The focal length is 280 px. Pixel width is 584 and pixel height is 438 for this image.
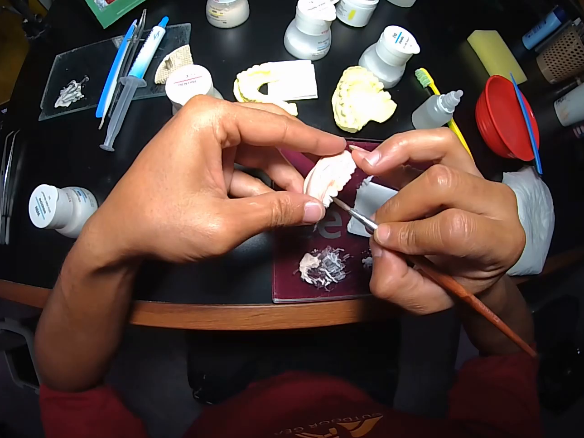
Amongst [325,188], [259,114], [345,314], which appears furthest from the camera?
[345,314]

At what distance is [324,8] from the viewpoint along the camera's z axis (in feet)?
0.674

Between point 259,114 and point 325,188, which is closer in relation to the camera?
point 259,114

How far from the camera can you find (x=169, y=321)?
0.221 m

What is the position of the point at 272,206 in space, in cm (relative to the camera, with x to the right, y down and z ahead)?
(-1.0, -0.7, 14.5)

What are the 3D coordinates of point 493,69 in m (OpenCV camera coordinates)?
(0.302, -0.211, 0.281)

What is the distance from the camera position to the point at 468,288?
0.133 m

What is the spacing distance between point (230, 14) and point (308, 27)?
94 mm

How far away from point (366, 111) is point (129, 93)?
237 mm

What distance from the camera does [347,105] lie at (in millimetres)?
242

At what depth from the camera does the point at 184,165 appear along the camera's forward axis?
12.0 centimetres

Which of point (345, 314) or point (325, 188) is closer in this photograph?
point (325, 188)

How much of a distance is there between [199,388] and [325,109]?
1.635 feet

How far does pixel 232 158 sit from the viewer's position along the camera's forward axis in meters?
0.171

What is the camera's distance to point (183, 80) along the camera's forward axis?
7.20 inches

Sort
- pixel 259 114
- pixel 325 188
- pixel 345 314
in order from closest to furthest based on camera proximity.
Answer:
1. pixel 259 114
2. pixel 325 188
3. pixel 345 314

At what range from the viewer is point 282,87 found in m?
0.254

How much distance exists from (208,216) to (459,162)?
13.4 cm

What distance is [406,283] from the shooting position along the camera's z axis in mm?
141

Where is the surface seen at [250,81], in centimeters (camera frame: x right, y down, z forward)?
(-3.8, -13.0, 23.8)

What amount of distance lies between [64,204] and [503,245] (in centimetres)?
29.8

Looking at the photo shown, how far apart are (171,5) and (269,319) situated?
1.326ft
